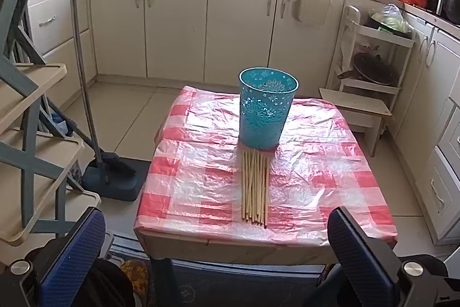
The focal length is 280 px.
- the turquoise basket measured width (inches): 4.4
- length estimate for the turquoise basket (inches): 7.7
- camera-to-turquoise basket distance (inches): 24.0
